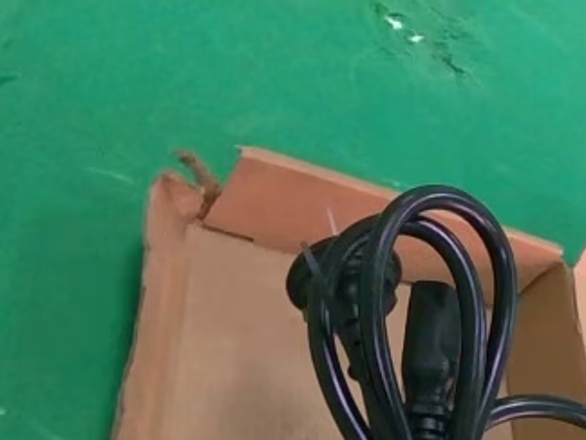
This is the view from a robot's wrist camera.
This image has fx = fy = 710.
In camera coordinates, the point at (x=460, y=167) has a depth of forty-three centimetres.
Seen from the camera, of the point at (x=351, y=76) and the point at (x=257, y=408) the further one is the point at (x=351, y=76).
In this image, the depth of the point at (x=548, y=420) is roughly thirty-three centimetres.
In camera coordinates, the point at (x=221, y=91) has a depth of thirty-eight centimetres.
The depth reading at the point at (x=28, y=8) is thirty-five centimetres.
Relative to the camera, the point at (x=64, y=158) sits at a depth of thirty-two centimetres.
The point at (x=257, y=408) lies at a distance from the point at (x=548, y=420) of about fourteen centimetres.
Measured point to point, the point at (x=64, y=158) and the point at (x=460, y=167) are twenty-three centimetres apart.
